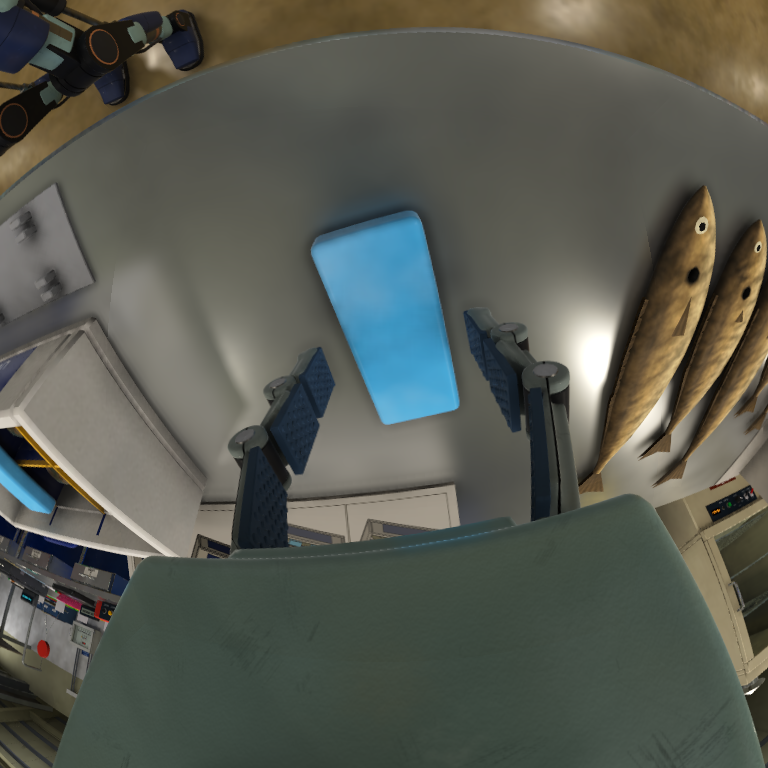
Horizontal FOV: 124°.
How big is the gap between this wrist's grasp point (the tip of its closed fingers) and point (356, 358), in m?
0.041

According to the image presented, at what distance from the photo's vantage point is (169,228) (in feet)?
0.526

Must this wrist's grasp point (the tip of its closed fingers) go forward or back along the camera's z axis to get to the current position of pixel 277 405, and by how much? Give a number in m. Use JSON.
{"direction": "back", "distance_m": 0.031}

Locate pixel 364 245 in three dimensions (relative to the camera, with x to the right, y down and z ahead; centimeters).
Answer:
(-0.9, -6.5, 15.8)

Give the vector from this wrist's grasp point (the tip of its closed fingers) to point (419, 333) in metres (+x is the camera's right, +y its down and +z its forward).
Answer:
(0.014, -0.018, 0.023)

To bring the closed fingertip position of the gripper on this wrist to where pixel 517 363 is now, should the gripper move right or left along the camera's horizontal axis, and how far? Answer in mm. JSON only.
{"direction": "right", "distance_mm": 41}

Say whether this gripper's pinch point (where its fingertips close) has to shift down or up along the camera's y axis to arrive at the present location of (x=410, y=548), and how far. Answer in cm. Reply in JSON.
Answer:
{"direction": "down", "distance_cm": 3.3}

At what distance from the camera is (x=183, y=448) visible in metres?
0.290

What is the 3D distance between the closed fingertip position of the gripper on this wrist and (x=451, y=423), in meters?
0.124

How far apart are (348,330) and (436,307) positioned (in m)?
0.049

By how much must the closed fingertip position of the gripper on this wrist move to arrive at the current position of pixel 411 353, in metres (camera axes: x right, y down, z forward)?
(0.010, -0.008, 0.032)

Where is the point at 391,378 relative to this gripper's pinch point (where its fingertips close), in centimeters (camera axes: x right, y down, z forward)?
(-0.1, 0.6, 4.5)

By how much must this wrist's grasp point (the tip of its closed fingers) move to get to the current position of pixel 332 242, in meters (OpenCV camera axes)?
(-0.030, -0.058, -0.012)

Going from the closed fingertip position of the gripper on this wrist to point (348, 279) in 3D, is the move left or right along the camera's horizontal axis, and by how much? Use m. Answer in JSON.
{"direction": "left", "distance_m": 0.023}

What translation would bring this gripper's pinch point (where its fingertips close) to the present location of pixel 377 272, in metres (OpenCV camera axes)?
(-0.009, -0.045, -0.002)

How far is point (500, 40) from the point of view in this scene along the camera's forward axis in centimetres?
10.3

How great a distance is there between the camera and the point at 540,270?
190mm

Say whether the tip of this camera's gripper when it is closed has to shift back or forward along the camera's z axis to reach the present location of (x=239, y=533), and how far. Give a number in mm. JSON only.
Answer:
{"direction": "back", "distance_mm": 90}

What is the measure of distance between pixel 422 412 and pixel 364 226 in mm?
127
